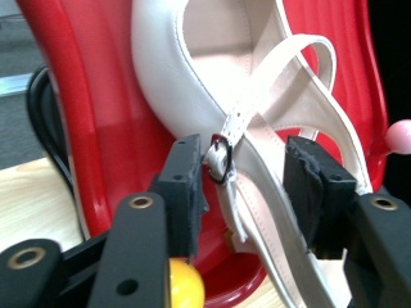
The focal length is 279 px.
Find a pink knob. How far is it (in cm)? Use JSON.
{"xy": [406, 136], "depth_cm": 24.8}
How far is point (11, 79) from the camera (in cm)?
116.1
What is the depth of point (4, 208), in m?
0.404
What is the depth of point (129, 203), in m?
0.071
